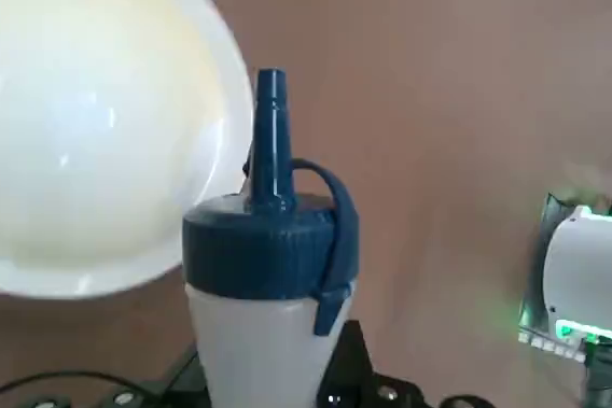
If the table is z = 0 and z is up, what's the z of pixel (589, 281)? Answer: 6.2cm.
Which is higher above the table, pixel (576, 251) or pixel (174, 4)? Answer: Pixel (576, 251).
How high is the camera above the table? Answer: 25.2cm.
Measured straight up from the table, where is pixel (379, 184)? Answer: 0.0cm.
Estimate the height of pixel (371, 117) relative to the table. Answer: 0.0cm.
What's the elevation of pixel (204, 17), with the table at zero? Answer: 2.1cm.
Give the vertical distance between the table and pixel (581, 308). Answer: 5.3cm.
